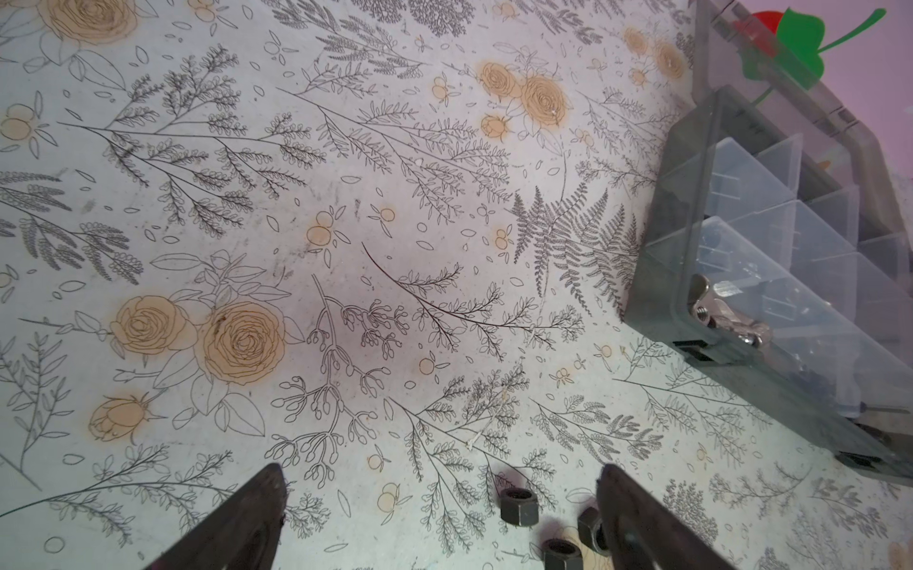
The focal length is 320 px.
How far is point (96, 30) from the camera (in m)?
0.17
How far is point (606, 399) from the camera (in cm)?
22.5
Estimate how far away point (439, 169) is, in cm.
21.6
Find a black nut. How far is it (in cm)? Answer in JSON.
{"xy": [518, 499], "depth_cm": 17.5}
